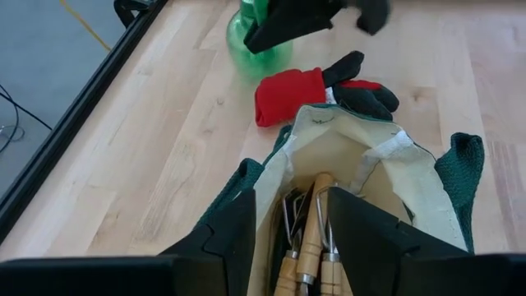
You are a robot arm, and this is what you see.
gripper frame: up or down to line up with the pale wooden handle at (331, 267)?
In the gripper's frame, the vertical direction toward the pale wooden handle at (331, 267) is down.
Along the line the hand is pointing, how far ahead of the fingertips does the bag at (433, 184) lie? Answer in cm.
The bag at (433, 184) is 4.0 cm ahead.
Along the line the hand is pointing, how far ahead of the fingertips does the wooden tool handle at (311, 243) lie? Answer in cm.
The wooden tool handle at (311, 243) is 7.4 cm ahead.
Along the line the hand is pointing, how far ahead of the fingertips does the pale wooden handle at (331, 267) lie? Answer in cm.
The pale wooden handle at (331, 267) is 6.4 cm ahead.
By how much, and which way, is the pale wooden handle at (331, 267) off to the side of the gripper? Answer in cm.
4.1 cm right, approximately.
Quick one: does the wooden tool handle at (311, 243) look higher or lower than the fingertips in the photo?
In the photo, the wooden tool handle at (311, 243) appears lower than the fingertips.
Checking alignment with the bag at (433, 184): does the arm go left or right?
right
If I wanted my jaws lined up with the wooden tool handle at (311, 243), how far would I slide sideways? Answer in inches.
Estimate: 1.0 in right.
